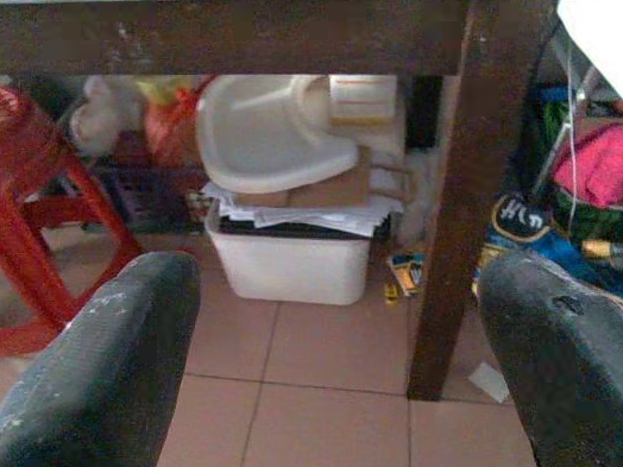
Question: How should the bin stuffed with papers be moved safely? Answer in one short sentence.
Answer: Clear the loose items off the top first, then lift it upright with support from below.

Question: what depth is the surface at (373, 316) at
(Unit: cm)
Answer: 99.9

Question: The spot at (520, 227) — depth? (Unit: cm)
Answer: 86.3

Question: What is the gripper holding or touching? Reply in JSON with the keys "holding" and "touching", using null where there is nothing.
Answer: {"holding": null, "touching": null}

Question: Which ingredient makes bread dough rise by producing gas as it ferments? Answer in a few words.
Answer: Yeast

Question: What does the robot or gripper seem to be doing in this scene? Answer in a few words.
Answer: Possibly reaching under a table

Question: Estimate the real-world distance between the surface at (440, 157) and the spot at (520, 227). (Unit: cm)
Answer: 40.7

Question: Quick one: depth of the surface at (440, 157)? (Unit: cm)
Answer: 53.5

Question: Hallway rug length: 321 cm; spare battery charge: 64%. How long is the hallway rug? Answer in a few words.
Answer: 321 cm

